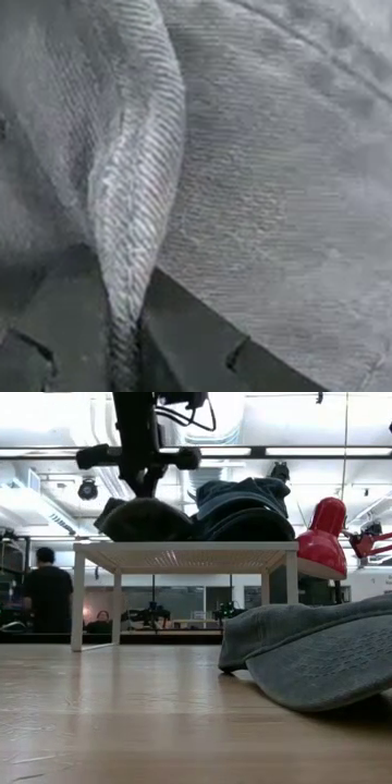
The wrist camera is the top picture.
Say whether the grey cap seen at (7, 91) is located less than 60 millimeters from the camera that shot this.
no
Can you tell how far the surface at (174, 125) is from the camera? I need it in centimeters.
Roughly 9.8 centimeters from the viewpoint.
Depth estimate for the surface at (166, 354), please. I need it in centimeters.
Roughly 7.5 centimeters from the viewpoint.
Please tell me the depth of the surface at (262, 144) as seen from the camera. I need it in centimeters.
I'd estimate 11.7 centimeters.
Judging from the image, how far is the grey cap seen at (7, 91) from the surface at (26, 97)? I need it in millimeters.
The distance is about 4 millimeters.
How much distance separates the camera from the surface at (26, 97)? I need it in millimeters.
Somewhere near 107 millimeters.
